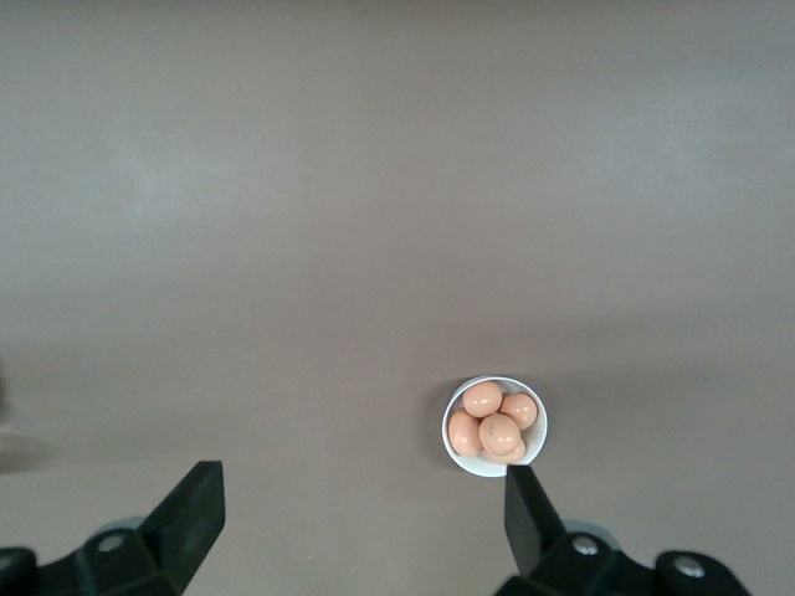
The photo places the small smooth orange-brown egg near (x=462, y=427) at a depth of 21.0 inches.
Physically, the small smooth orange-brown egg near (x=462, y=427) is about 2.0 inches in length.
In reality, the small smooth orange-brown egg near (x=462, y=427) is 1.4 inches wide.
Along the camera's viewing axis, the bowl near (x=534, y=435) is 21.4 inches out.
